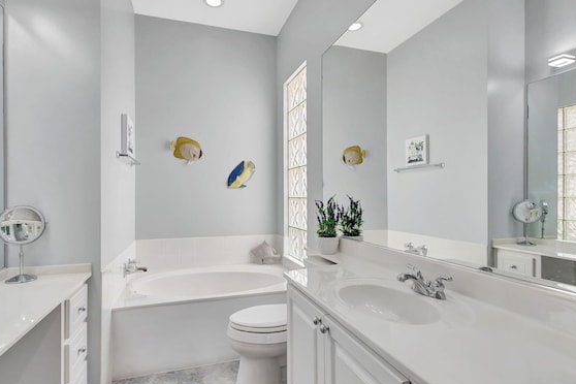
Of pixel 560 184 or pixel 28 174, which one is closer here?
pixel 560 184

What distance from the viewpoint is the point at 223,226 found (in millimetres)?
3140

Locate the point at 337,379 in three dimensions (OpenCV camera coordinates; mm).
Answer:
(168, 650, 1092)

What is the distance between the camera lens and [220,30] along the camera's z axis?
3120 mm

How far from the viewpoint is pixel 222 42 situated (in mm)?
3137

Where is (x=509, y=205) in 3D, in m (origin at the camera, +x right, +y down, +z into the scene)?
(0.70, 0.05, 1.04)

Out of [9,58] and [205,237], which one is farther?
[205,237]

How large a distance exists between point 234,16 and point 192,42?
1.61 ft

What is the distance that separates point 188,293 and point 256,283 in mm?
632

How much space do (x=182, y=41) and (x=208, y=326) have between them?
2579mm

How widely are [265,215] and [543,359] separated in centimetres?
268

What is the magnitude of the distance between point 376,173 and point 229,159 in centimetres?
181

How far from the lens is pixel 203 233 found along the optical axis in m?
3.08

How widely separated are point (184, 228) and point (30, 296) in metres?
1.67

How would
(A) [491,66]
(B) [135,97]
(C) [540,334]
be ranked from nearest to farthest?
1. (C) [540,334]
2. (A) [491,66]
3. (B) [135,97]

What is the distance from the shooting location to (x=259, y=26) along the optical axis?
122 inches

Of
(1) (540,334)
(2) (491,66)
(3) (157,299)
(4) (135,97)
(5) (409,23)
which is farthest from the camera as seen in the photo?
(4) (135,97)

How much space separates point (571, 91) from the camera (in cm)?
89

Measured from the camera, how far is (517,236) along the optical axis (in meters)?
1.02

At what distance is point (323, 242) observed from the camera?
1985 mm

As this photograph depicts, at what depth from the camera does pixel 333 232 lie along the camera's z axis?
6.56 ft

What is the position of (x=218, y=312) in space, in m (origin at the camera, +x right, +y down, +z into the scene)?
(-0.51, 0.87, 2.24)

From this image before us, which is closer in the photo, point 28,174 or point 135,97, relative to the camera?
point 28,174
